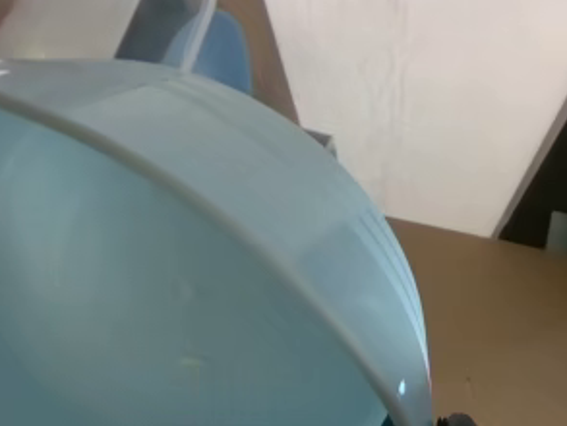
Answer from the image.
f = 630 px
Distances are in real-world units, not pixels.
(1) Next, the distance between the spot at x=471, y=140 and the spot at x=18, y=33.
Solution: 0.670m
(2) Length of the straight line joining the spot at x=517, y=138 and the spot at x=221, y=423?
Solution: I get 0.772m.
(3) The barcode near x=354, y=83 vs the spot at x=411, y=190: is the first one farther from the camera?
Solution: I don't see a barcode.
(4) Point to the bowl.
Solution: x=88, y=355
